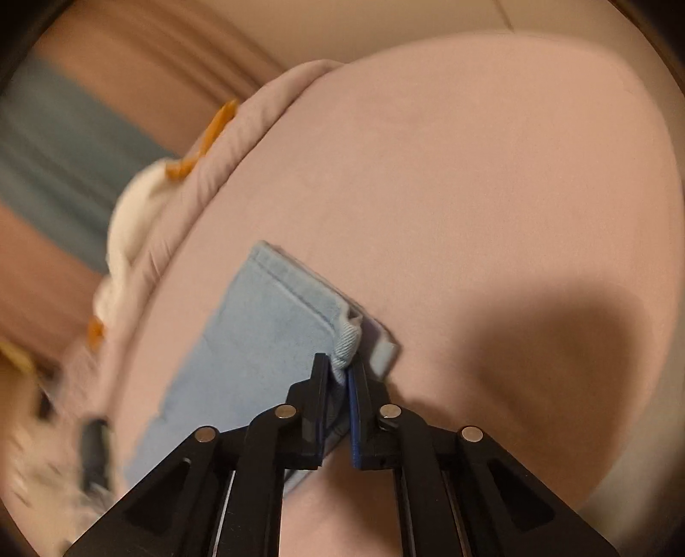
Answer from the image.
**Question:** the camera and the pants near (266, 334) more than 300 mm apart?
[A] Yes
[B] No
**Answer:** B

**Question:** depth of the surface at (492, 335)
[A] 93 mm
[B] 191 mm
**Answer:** A

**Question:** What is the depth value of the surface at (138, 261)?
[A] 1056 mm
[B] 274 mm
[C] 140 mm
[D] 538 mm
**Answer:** D

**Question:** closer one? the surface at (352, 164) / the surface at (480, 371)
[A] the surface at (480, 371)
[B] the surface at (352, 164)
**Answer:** A

